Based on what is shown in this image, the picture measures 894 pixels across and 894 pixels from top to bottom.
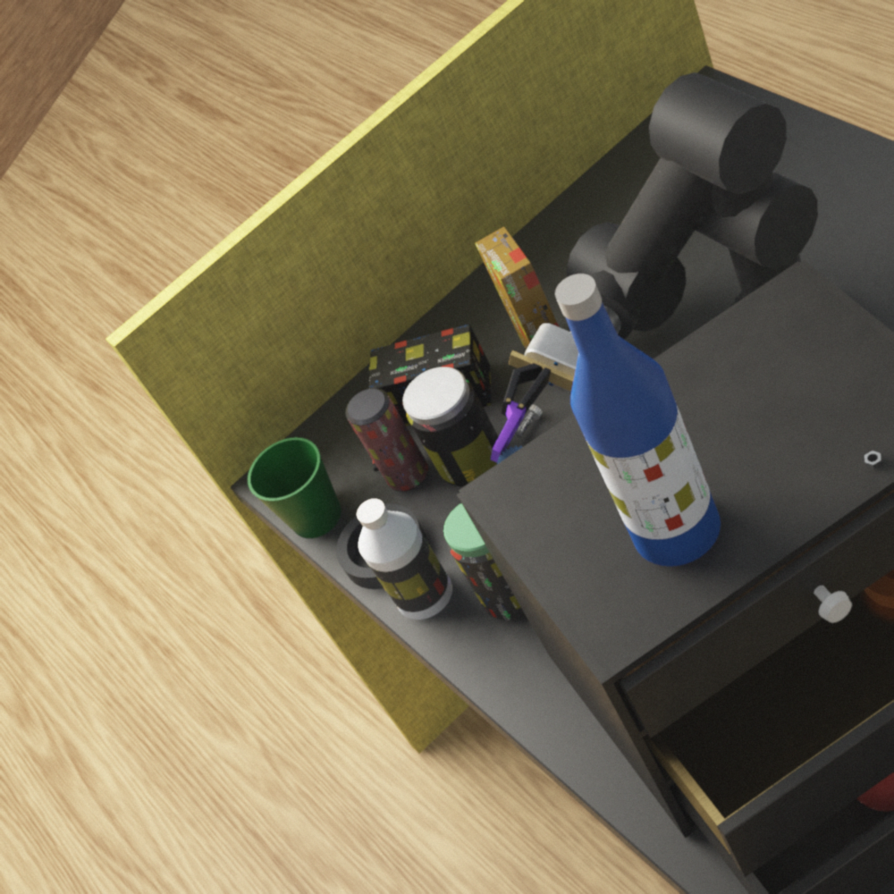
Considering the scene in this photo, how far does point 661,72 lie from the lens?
216.5 cm

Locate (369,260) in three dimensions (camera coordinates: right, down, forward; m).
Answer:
(-0.095, -0.229, 1.999)

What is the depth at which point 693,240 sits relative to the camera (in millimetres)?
2009

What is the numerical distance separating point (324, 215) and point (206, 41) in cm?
228.0

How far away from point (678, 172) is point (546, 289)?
41.2 centimetres

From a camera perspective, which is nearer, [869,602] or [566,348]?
[869,602]

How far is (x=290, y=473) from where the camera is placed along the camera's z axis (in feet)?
6.332

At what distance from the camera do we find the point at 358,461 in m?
1.974

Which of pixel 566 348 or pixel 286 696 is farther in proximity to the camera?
pixel 286 696

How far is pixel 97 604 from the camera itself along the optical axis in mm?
2955

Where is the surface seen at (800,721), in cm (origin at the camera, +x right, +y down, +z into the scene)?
(31.2, 24.2, 143.7)

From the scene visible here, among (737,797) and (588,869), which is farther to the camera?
(588,869)

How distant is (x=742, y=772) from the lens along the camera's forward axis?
1426mm

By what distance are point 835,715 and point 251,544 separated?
1.639 meters

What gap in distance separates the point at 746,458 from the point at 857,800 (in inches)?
13.20

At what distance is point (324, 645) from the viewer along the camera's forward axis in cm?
271.3

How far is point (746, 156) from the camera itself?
5.273ft

